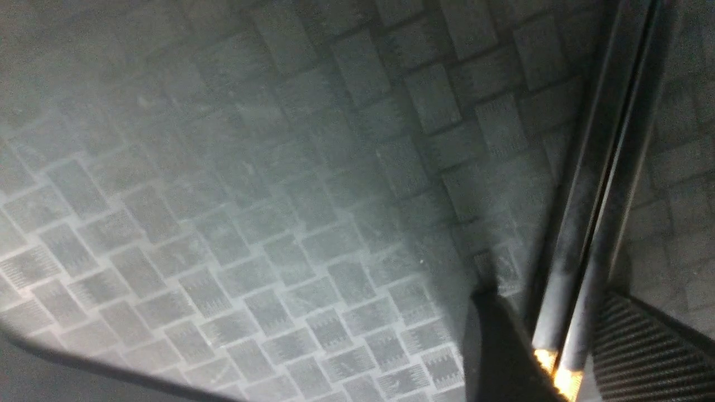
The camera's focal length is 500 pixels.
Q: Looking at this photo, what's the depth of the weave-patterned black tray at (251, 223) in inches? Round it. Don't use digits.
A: Four inches
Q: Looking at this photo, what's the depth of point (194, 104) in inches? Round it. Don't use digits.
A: Four inches
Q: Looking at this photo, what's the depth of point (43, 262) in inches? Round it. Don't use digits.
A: Four inches
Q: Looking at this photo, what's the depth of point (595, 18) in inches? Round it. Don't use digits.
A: Four inches
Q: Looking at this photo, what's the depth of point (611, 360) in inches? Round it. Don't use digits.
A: Four inches
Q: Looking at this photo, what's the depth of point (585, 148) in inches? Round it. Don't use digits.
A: Four inches
